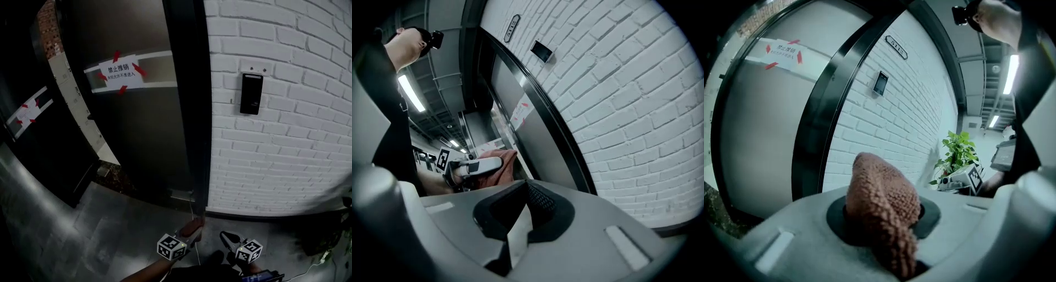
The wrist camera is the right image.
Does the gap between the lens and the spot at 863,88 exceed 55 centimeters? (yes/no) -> No.
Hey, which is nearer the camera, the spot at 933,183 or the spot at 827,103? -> The spot at 827,103.
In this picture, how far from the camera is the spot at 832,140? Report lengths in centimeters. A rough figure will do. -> 39 centimeters.
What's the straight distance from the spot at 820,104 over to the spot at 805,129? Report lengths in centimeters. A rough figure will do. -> 12 centimeters.
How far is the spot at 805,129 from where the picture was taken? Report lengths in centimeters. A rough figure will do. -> 27 centimeters.
